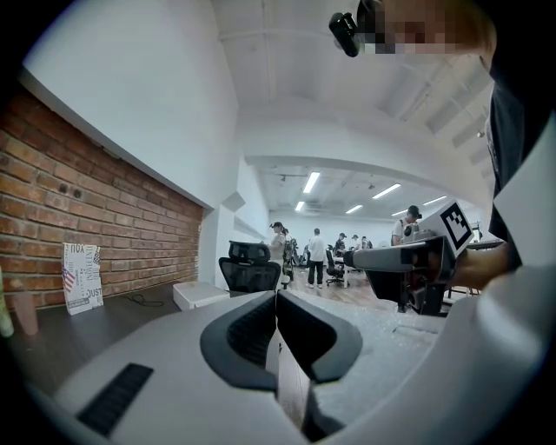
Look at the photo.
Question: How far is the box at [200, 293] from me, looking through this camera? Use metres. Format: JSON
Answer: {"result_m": 0.526}

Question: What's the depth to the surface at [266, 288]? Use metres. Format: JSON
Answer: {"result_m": 1.039}

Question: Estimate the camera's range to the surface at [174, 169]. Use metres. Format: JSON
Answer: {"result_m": 0.680}

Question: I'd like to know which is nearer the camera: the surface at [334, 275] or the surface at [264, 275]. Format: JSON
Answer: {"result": "surface at [264, 275]"}

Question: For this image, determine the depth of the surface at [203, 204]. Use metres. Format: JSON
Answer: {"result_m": 1.141}

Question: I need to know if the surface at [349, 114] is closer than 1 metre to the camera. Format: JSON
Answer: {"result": false}

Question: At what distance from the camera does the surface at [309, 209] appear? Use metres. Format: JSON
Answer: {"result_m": 5.076}

